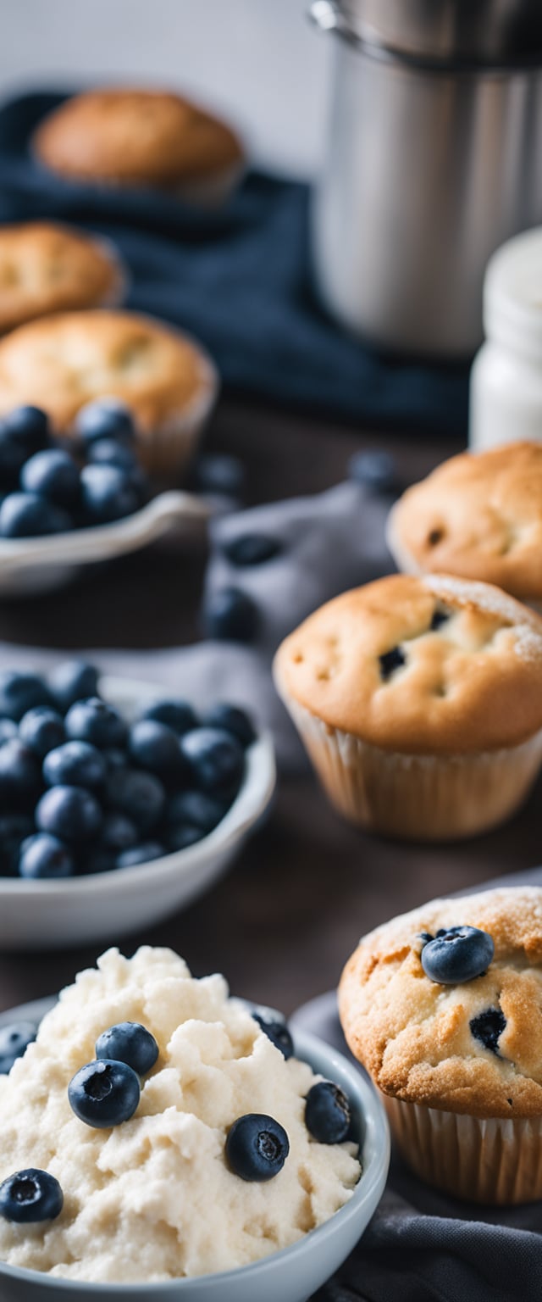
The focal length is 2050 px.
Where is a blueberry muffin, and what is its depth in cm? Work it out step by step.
Pixel: (139, 143)
Endpoints: (38, 128), (240, 157)
Size in pixels = √((240 − 38)² + (157 − 128)²) = 204 px
Physical size ≈ 7.5 cm
Distance = focal length × physical size / size in pixels = 2050 × 7.5 / 204 = 75.4 cm
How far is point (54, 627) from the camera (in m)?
0.607
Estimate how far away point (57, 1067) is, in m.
0.442
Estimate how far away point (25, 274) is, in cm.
69.9
